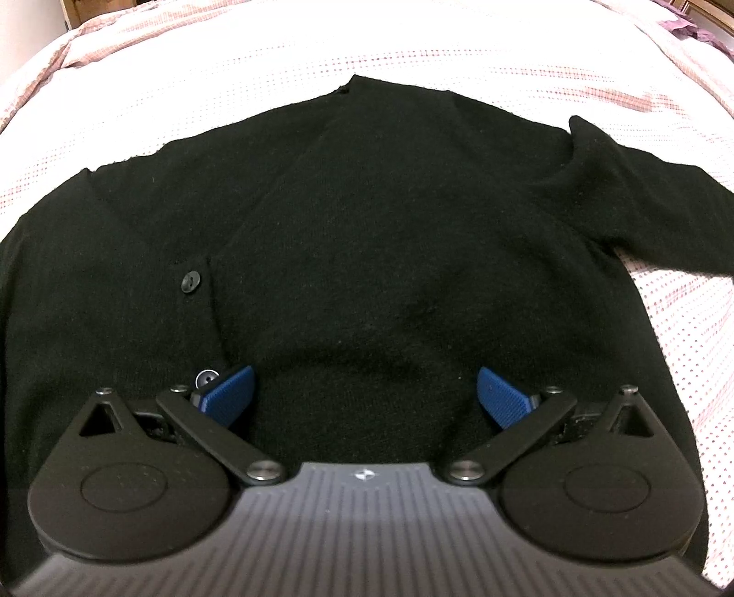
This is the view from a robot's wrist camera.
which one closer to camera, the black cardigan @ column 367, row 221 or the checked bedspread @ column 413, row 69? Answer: the black cardigan
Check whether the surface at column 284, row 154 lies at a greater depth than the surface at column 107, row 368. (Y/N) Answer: Y
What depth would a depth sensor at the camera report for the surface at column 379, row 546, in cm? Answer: 4.2 cm
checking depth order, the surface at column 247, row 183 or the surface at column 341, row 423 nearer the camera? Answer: the surface at column 341, row 423
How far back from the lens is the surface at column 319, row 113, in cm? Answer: 24.0 cm
